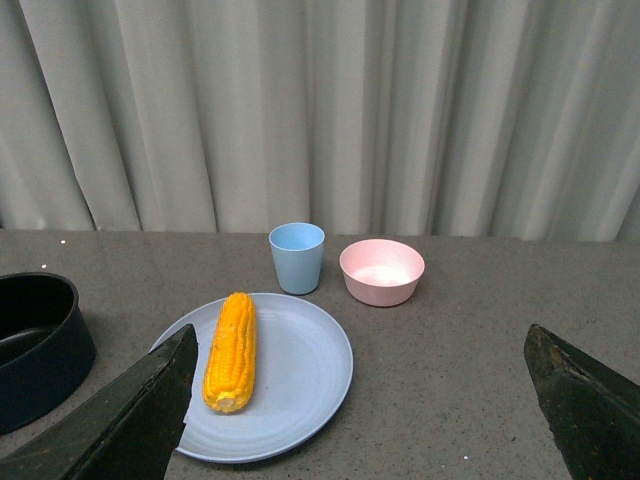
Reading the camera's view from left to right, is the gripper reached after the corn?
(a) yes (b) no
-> (a) yes
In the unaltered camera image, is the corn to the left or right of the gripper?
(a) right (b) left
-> (b) left
